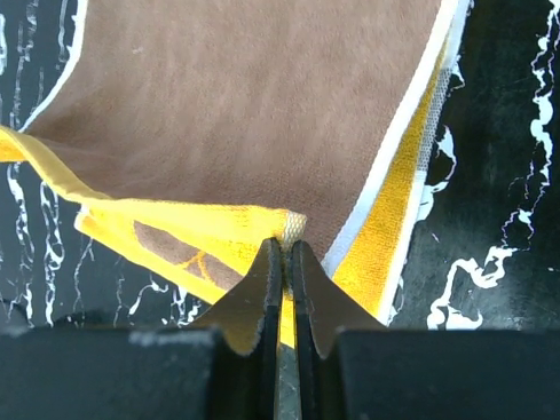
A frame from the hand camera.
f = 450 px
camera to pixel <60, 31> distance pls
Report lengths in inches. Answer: 13.7
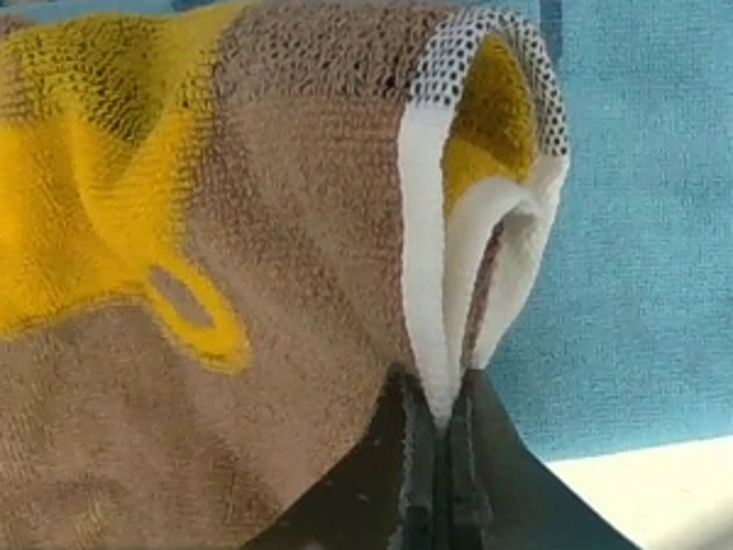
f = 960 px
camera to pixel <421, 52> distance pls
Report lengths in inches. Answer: 4.7
